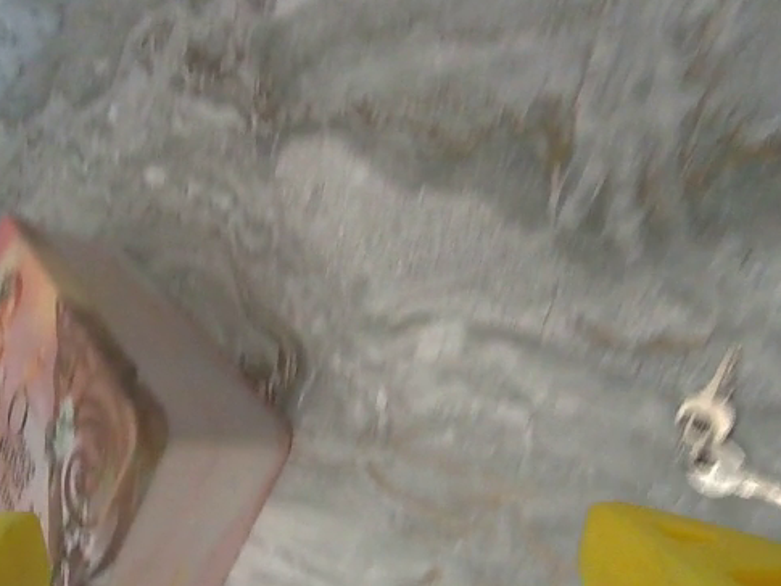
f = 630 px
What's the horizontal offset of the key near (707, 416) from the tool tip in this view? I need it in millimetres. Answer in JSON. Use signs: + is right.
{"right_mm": 115}
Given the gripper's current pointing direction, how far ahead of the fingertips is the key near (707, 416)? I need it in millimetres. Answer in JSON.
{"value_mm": 78}
